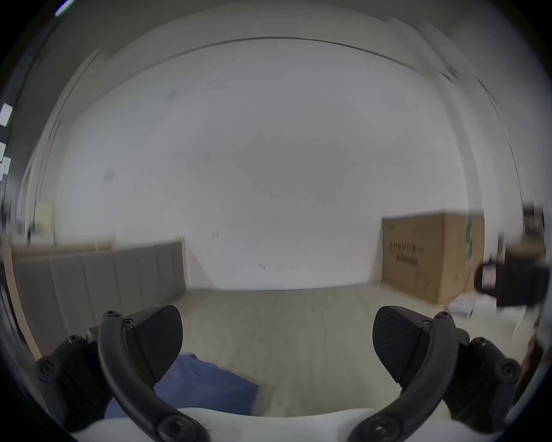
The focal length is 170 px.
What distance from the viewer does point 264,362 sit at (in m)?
0.418

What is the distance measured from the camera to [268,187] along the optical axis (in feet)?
3.905

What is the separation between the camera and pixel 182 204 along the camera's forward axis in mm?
1186

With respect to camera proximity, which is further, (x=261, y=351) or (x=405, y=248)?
(x=405, y=248)

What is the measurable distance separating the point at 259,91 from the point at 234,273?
151.2 centimetres

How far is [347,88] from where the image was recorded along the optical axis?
1.196 meters

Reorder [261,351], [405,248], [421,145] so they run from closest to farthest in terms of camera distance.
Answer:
[261,351] → [405,248] → [421,145]

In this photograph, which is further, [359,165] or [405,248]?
[359,165]

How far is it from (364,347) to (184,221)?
131.4 cm

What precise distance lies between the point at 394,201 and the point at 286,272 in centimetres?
101.7

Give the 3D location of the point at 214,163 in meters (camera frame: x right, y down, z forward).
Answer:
(-0.467, -0.433, 1.201)

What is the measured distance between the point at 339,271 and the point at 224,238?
85.9 centimetres

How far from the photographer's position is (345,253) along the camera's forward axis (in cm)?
115.7

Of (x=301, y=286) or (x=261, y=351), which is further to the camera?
(x=301, y=286)

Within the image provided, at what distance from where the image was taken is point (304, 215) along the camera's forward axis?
1177mm

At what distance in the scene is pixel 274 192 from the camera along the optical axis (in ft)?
3.898

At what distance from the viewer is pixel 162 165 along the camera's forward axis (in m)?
1.201

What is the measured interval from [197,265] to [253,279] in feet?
1.421

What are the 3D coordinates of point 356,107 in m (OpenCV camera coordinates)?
(0.705, -1.012, 1.190)

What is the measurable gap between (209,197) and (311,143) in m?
0.859

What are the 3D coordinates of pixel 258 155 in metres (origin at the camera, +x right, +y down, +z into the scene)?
(-0.133, -0.487, 1.203)

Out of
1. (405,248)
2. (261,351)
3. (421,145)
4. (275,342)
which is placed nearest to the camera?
(261,351)

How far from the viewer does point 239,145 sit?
1207 millimetres
